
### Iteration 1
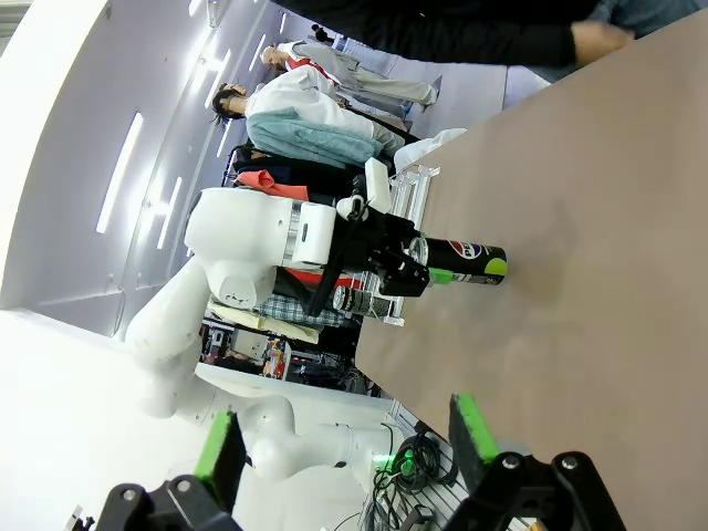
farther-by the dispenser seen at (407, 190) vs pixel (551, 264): 55.5 cm.

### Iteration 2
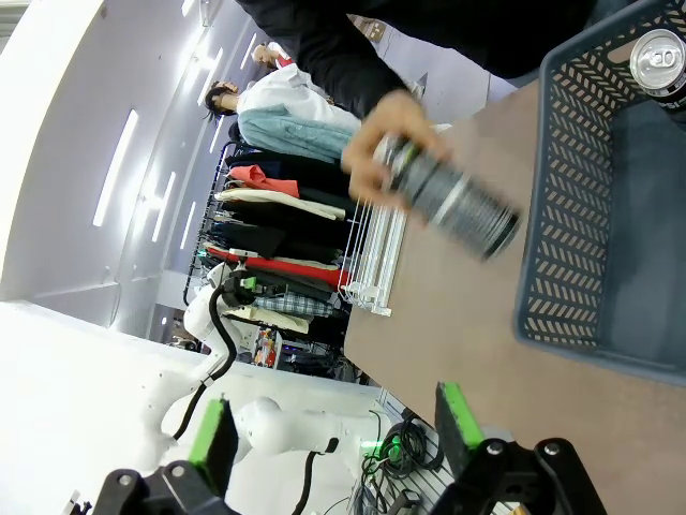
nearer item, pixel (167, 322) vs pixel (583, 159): Pixel (583, 159).
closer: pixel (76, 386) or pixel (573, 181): Pixel (573, 181).
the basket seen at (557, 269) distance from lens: 33.2 cm.
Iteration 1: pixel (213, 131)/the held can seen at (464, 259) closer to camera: The held can seen at (464, 259).
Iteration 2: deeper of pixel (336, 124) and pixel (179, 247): Pixel (179, 247).

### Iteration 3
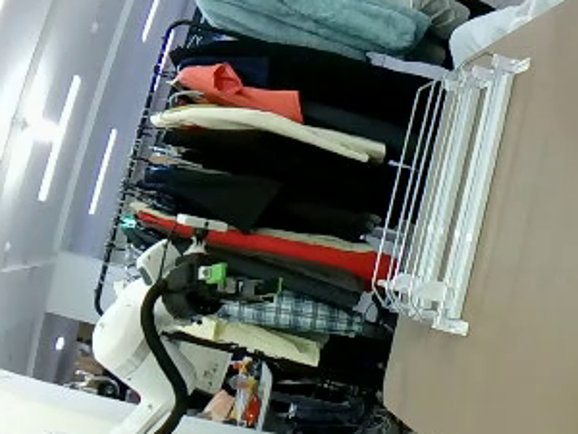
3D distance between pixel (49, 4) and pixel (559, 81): 390.2 cm.
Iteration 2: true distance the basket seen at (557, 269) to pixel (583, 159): 12.9 cm.
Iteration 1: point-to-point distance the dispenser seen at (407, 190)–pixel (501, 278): 52.2 cm.
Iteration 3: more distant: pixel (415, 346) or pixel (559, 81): Pixel (415, 346).
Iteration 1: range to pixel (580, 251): 43.6 cm.
